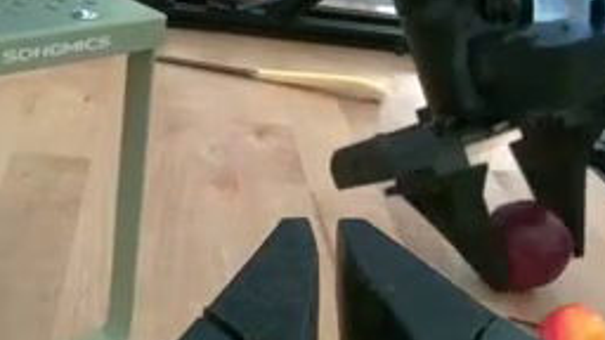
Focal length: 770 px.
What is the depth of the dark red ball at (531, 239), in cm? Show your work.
True size ~ 4.4 cm
Opposite edges: (522, 202), (543, 284)
Size in the image = sqrt((543 - 522)**2 + (284 - 202)**2) = 85 px
Depth = focal length * true size / size in the image = 770 * 4.4 / 85 = 39.9 cm
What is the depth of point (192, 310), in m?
0.365
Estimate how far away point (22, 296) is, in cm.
35.6
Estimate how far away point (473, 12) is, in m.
0.397
